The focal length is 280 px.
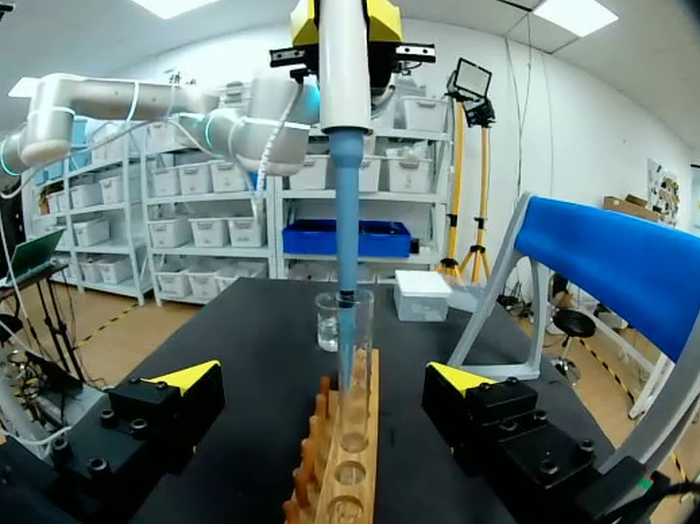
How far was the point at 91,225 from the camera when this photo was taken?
203.3 cm

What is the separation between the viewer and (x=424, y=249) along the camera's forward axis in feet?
6.515

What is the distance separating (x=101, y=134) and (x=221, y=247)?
6.093 ft

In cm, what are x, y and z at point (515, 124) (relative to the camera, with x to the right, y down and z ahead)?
(154.1, -125.0, 206.0)

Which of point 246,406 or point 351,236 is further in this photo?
point 246,406

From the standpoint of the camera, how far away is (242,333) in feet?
1.588

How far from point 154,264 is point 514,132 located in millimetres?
3413

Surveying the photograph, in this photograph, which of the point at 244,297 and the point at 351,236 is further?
the point at 244,297

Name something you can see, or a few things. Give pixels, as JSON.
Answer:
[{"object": "clear test tube", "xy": [356, 342]}, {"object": "rack", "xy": [333, 519]}]

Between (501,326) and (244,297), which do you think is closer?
(501,326)

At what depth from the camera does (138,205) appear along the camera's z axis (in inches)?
92.06

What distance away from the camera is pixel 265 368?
39.3 centimetres

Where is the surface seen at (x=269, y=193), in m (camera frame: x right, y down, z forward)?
(-0.539, -0.467, 1.825)

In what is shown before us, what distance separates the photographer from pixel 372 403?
0.230m

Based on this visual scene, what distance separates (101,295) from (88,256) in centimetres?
58.0

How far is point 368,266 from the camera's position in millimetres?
2237

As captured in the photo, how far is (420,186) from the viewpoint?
1784 mm

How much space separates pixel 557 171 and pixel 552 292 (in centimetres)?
150.2
